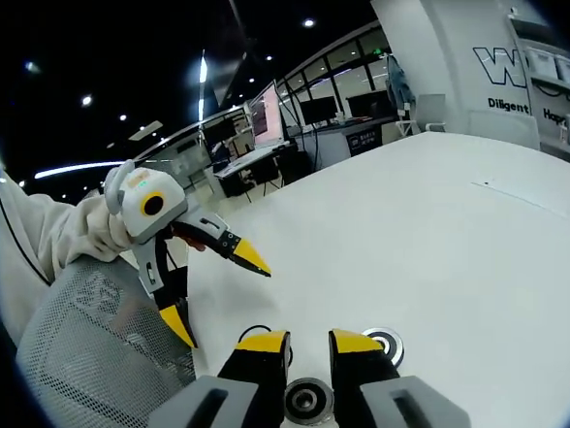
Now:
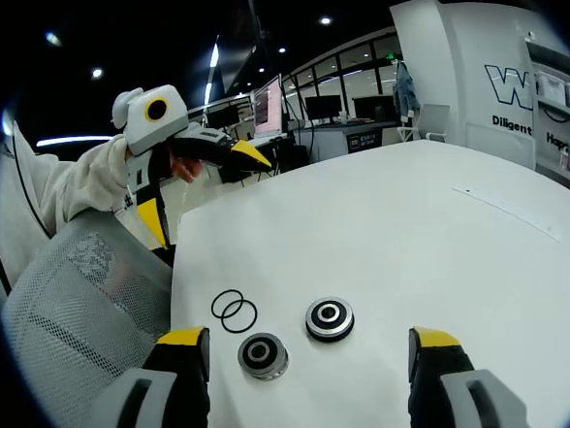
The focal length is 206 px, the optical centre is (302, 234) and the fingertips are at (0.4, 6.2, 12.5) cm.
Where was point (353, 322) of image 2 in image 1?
[403, 353]
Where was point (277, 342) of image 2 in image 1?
[324, 387]
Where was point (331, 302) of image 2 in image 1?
[378, 334]
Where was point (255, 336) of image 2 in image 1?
[297, 382]
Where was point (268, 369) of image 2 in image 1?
[317, 418]
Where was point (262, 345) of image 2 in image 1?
[307, 393]
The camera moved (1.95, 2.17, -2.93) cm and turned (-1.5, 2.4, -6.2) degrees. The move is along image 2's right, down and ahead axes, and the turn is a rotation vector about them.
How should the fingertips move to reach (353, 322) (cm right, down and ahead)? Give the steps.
In image 1: (403, 353)
Lens distortion: too large to triangulate
Depth by eye ~ 16.6 cm
Right of the camera ~ 4.4 cm
Down from the camera ~ 7.8 cm
Offset = (right, down, depth) - fingertips = (4.4, 7.8, 16.6) - (0.4, 6.2, 12.5) = (4.0, 1.6, 4.1) cm
Is that point where the fingertips would close? no
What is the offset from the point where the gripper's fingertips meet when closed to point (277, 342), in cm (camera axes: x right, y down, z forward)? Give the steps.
In image 1: (324, 387)
Lens distortion: too large to triangulate
Depth by eye ~ 15.5 cm
Right of the camera ~ -2.1 cm
Down from the camera ~ 9.0 cm
Offset = (right, down, depth) - fingertips = (-2.1, 9.0, 15.5) - (0.4, 6.2, 12.5) = (-2.5, 2.8, 3.0) cm
Is that point where the fingertips would close? no
